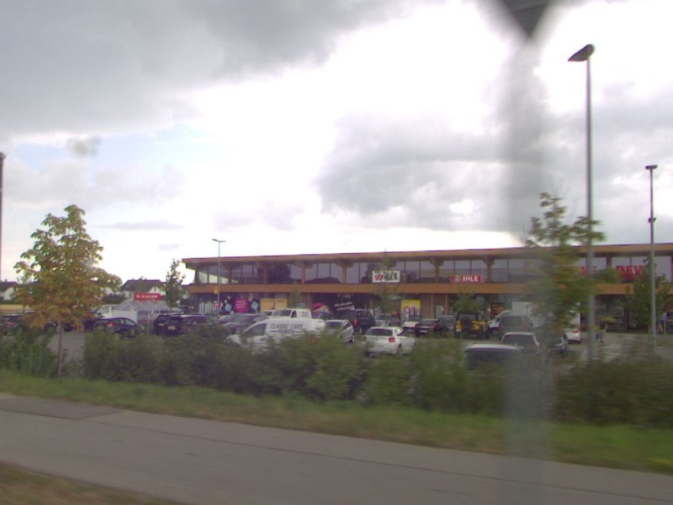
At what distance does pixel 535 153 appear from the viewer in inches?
79.2

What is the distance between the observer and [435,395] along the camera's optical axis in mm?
11009

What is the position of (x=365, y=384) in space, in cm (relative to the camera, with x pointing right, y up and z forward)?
(51, -236, 1171)

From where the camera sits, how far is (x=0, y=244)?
10324 millimetres

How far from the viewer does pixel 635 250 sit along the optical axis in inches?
2582

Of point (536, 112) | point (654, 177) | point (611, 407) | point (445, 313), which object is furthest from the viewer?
point (445, 313)

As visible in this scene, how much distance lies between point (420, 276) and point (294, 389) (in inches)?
2610

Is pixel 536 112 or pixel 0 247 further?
pixel 0 247

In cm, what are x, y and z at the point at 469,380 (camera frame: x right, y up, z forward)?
(215, -204, 1072)

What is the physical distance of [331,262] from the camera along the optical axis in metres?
80.9

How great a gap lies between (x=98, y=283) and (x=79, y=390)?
9168 millimetres

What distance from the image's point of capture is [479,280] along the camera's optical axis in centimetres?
6500

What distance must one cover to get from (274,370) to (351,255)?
65925 millimetres

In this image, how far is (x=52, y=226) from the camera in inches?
693

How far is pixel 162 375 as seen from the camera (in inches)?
574

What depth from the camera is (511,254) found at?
70.1 m

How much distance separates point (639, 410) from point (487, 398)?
6.91 feet

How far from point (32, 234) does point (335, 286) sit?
179ft

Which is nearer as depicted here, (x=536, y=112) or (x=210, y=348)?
(x=536, y=112)

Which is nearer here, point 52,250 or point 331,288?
point 52,250

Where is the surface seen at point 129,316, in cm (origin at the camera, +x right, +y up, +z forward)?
(-1471, -441, 4255)

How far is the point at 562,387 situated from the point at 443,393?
6.26ft

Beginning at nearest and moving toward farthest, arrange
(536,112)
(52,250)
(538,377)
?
(536,112), (538,377), (52,250)
